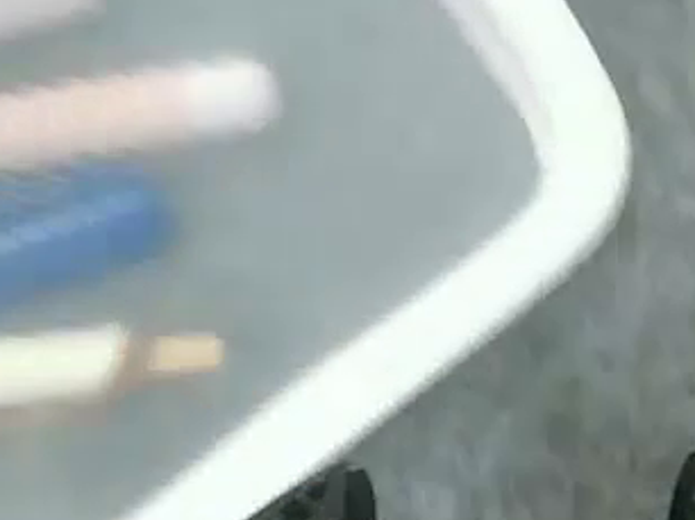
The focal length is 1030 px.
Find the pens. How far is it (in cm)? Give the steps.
Position in the image: (14, 135)
Endpoints: (0, 94), (14, 172)
Span in pixels = √((14 − 0)² + (172 − 94)²) = 79 px
Actual span ≈ 1.2 cm
Distance = focal length × actual span / span in pixels = 1030 × 1.2 / 79 = 15.6 cm
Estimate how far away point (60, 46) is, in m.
0.162
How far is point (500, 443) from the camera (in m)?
0.170
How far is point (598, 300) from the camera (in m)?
0.173
